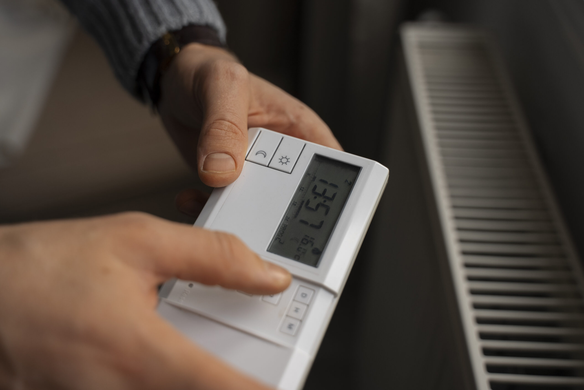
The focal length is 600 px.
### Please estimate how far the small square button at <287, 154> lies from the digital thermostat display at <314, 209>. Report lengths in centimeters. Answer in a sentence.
That's roughly 3.7 cm.

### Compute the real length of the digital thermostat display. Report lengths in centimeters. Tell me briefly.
Probably 5.6 cm.

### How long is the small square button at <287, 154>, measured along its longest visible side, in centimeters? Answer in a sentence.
I'd put the small square button at <287, 154> at 2.0 cm.

